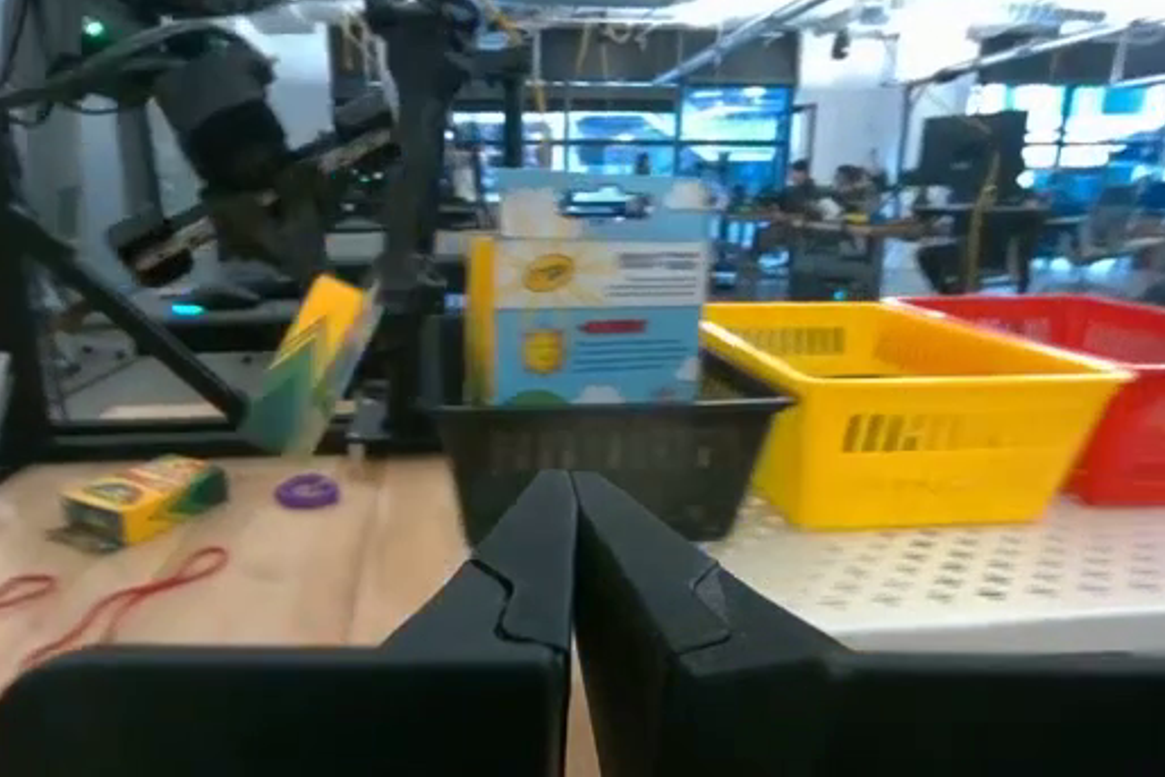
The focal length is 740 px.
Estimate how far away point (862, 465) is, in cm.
23.4
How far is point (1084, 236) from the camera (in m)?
4.278
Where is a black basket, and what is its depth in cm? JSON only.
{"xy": [676, 449], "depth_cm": 21.8}
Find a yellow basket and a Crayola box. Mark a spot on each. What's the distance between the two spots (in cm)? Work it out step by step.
Yellow basket: at (932, 436), depth ≈ 23.1 cm
Crayola box: at (590, 268), depth ≈ 22.0 cm
Gap in the image plane ≈ 12.1 cm
Depth gap = 23.1 - 22.0 = 1.1 cm
Distance = √(gap in the image plane² + depth gap²) = √(12.1² + 1.1²) = 12.1 cm
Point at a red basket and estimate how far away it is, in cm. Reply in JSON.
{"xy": [1163, 451], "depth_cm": 25.7}
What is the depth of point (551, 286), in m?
0.217
